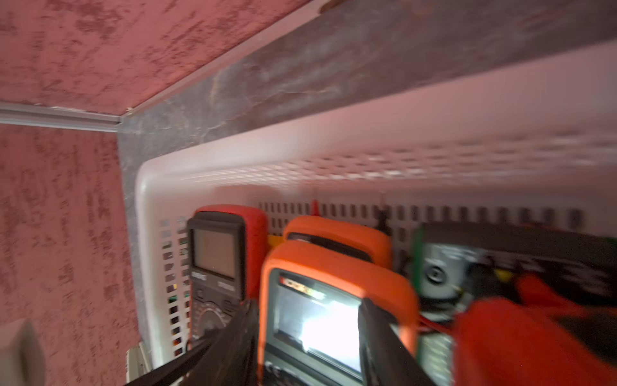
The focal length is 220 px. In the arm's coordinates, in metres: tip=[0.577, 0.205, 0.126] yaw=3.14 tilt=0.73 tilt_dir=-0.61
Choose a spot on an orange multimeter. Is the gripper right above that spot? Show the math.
Orange multimeter: pixel (333, 264)
Spot straight below the gripper: (324, 296)
Offset right in the picture: about 0.000 m
Offset up in the picture: about 0.014 m
Picture right, in the arm's axes = (cos(yaw), sin(yaw)) = (cos(3.14), sin(3.14)) = (-1.000, 0.002)
Picture up, in the arm's axes = (-sin(yaw), cos(yaw)) = (-0.002, -1.000)
Move = offset right * picture right + offset up * picture up = 0.000 * (-1.000, 0.002) + 0.014 * (-0.002, -1.000) = (0.000, -0.014) m
Goal = tip + move = (0.577, 0.205) + (0.000, -0.014) = (0.577, 0.191) m
Distance to move = sqrt(0.000^2 + (-0.014)^2) = 0.014 m
Lined up (within 0.02 m)? 0.014 < 0.02, so yes
